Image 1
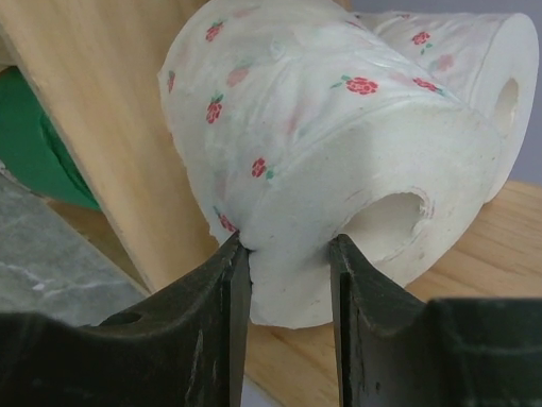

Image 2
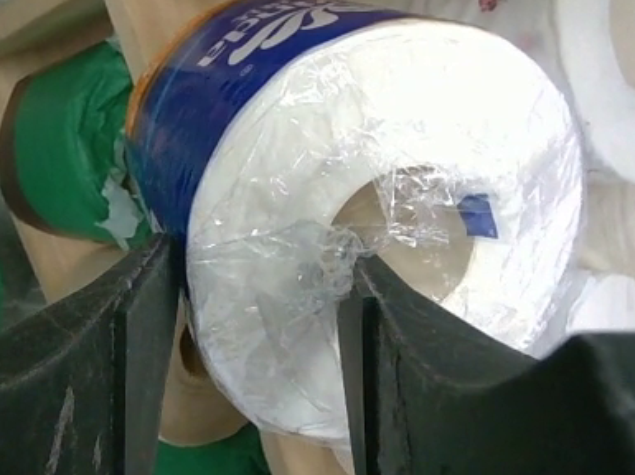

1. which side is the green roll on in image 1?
left
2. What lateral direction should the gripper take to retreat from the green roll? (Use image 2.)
right
